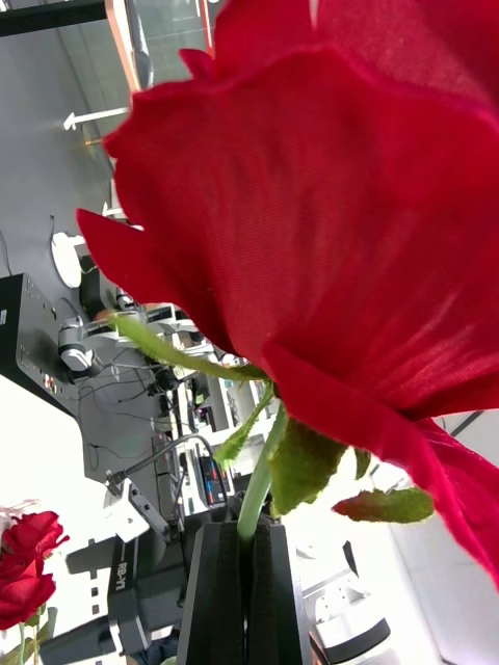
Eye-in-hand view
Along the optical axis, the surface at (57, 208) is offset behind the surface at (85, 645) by 3.14 metres.
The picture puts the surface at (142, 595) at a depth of 0.35 metres.
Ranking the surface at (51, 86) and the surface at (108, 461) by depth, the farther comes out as the surface at (51, 86).
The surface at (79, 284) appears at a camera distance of 3.51 metres.
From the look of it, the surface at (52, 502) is 0.62 metres from the camera.
